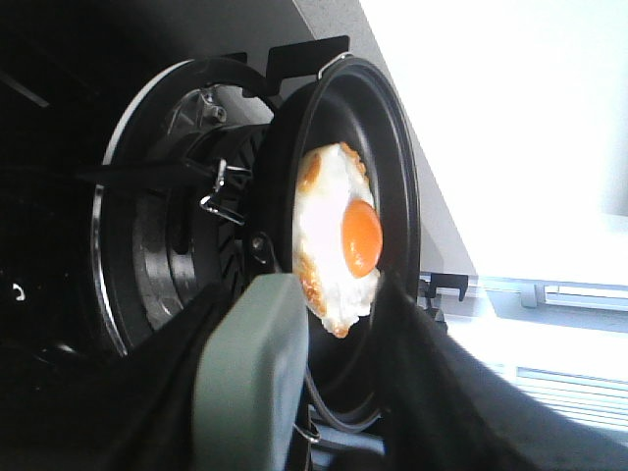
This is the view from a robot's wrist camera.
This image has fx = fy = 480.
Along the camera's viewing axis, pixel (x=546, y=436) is 6.3 centimetres out.
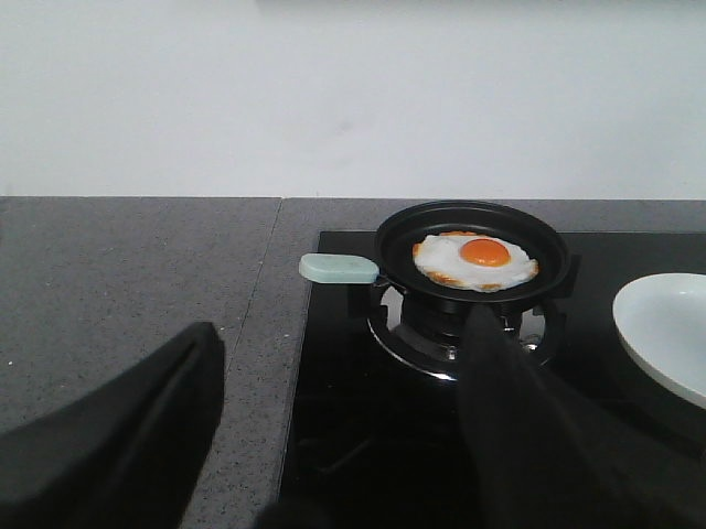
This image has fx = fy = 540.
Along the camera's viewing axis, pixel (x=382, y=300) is 52.2 centimetres out.
